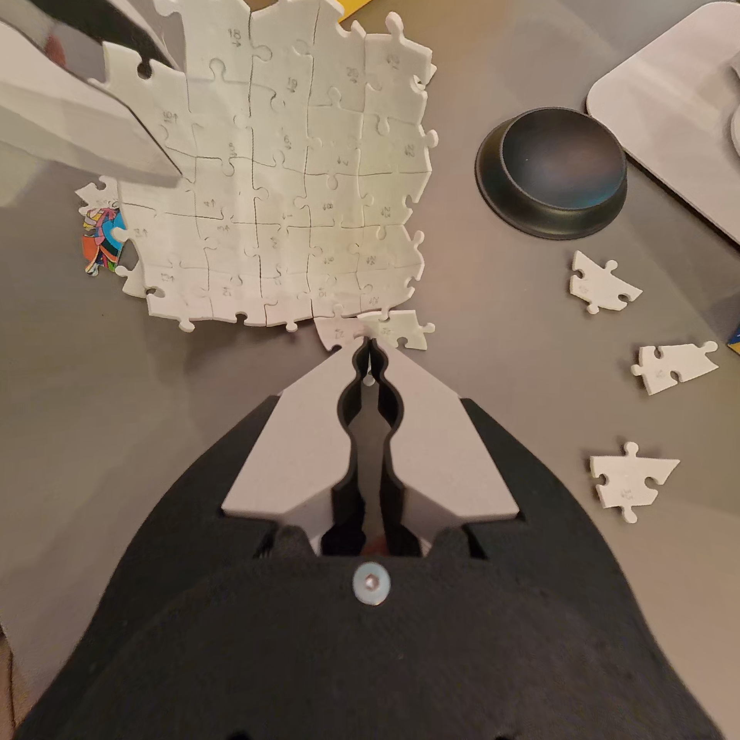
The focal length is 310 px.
Could you work out the distance between pixel (427, 280) and the black dome stand at pixel (552, 176)?

3.6 inches

Find the distance between the black dome stand at pixel (552, 176) and the camera.

6.9 inches

Which is farther out, pixel (522, 346) or pixel (707, 36)?

pixel (707, 36)

Where along the depth axis is pixel (183, 317), counting from the camera?

5.3 inches

Which of these is closer to the viewer: pixel (518, 569) or pixel (658, 69)?

pixel (518, 569)

which of pixel (225, 222) and pixel (427, 280) does the camera see from farther away

pixel (427, 280)

